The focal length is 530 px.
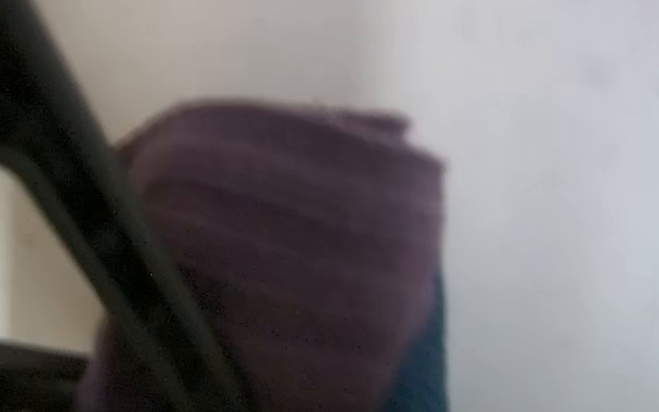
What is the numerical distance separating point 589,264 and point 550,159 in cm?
1.6

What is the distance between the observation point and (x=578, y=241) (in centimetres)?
10.0

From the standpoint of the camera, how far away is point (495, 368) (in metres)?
0.10

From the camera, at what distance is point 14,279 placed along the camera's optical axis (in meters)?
0.14

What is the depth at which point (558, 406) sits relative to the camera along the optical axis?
10.3 cm

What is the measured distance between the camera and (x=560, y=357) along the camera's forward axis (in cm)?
10.2

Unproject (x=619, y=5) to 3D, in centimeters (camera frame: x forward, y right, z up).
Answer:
(9.6, 4.1, 2.9)

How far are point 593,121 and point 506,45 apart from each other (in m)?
0.02

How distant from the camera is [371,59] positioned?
0.11 metres

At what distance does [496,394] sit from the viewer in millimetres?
105

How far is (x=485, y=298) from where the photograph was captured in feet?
0.34

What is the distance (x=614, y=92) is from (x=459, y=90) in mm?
21

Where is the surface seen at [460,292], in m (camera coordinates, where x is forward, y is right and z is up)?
(0.106, 0.021, -0.014)
